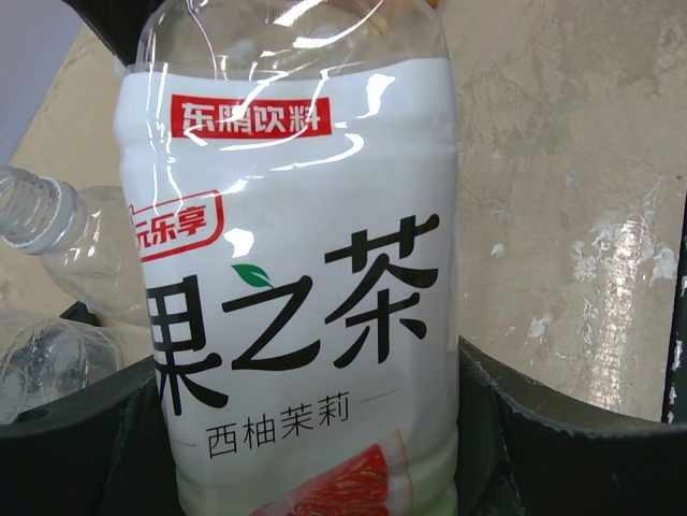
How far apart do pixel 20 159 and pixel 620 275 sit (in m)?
0.648

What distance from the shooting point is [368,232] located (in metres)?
0.075

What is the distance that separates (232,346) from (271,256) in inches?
0.71

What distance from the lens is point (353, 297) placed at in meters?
0.077

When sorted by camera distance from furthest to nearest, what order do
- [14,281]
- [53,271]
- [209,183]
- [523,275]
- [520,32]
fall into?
[14,281] → [520,32] → [523,275] → [53,271] → [209,183]

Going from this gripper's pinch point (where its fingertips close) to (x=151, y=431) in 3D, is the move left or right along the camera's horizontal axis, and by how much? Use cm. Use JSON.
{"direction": "left", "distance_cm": 3.4}

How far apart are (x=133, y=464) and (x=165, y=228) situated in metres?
0.049

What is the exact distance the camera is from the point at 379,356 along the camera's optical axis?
80 millimetres

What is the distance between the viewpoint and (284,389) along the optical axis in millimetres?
78

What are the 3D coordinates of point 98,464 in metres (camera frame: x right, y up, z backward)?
(-0.043, -0.035, -0.071)

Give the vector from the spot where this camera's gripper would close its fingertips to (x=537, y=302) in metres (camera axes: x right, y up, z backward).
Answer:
(0.132, -0.003, -0.128)

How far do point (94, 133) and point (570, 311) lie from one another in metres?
0.522

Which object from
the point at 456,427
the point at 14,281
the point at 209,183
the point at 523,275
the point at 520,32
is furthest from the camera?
the point at 14,281

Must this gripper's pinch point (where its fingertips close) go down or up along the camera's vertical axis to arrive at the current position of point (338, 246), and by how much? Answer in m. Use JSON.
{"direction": "up", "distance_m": 0.027}

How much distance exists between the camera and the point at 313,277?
2.94 inches

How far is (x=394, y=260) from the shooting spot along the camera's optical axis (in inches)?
3.01

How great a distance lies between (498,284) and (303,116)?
246 millimetres

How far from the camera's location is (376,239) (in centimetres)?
7.5

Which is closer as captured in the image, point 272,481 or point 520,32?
point 272,481

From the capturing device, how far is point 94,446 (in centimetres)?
7.0

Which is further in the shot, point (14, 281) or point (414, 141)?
point (14, 281)

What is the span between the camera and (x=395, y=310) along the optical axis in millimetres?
79

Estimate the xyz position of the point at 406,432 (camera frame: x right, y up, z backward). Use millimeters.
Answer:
(12, -35, -86)

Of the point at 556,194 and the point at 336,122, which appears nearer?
the point at 336,122

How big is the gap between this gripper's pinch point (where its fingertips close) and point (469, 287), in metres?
0.172

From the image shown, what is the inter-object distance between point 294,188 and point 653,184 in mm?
299

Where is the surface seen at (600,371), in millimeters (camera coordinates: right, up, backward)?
(153, -67, -253)
